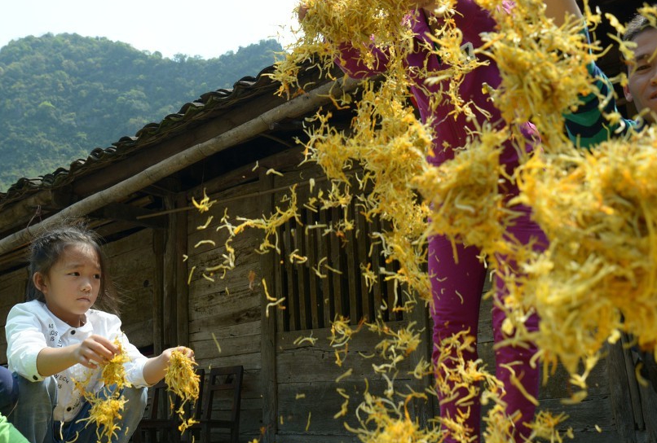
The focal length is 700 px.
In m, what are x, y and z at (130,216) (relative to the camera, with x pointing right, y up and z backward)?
(-2.14, 0.05, -7.63)

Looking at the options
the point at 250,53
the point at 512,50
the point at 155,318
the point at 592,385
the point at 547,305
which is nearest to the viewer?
the point at 547,305

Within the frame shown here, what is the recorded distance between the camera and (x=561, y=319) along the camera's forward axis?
3.87 feet

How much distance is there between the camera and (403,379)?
596 cm

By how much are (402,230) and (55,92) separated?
5443 centimetres

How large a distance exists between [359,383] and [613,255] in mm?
5211

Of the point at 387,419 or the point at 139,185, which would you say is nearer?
the point at 387,419

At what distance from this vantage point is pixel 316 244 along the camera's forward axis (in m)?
6.77

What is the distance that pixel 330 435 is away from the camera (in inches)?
248

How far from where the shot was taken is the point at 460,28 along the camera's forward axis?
8.41 ft

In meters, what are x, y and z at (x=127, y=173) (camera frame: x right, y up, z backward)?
(-2.07, 0.49, -7.30)

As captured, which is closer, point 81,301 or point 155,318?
point 81,301

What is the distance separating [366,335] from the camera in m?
6.16

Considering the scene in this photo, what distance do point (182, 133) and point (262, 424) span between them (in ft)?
9.76

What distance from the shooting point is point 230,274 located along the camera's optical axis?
754 centimetres

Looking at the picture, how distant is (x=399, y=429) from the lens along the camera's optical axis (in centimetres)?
194

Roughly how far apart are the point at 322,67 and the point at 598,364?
3024mm

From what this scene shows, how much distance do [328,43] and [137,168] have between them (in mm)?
4864

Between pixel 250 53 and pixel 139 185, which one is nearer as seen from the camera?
pixel 139 185

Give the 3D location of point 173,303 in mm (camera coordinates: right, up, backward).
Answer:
(-1786, -946, -8020)

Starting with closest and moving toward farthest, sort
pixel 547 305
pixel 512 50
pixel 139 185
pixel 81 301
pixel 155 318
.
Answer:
pixel 547 305 < pixel 512 50 < pixel 81 301 < pixel 139 185 < pixel 155 318

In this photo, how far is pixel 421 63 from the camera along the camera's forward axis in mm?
2828

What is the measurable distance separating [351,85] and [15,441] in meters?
2.84
